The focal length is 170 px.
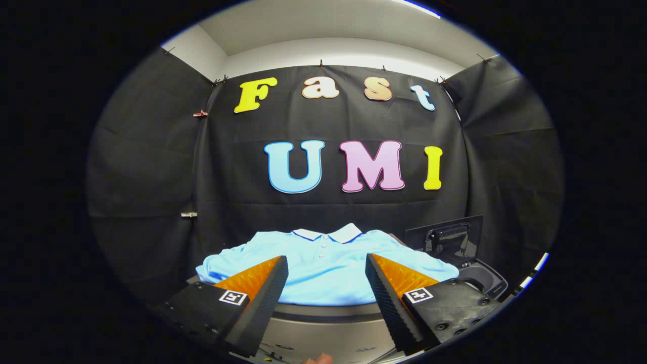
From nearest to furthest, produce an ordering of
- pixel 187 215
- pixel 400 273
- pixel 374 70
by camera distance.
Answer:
pixel 400 273
pixel 187 215
pixel 374 70

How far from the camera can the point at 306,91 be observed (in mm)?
886

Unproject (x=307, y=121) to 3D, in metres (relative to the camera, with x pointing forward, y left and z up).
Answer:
(0.886, 0.111, 0.448)

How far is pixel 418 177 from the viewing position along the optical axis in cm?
89.4

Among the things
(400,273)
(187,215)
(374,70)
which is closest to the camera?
(400,273)

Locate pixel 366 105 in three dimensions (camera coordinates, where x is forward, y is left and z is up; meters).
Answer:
(0.895, -0.247, 0.599)

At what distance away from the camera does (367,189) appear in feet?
2.93

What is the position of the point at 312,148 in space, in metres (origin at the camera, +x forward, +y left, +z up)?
(0.888, 0.078, 0.252)

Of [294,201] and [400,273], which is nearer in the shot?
[400,273]

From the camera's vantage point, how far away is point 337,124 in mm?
891

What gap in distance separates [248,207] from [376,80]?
1.30m

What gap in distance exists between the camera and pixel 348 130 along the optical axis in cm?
89.3

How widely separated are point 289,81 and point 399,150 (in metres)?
0.90

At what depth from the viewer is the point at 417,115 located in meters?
0.90

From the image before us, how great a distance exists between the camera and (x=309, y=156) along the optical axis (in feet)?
2.91

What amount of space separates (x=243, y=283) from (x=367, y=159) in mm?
896

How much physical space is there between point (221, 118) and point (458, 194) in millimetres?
1754

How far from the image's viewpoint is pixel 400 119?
0.90 meters

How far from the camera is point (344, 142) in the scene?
892mm

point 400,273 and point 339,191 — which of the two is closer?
point 400,273

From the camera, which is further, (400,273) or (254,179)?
(254,179)

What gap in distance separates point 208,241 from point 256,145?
80.6 centimetres

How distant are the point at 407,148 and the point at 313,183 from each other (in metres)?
0.61
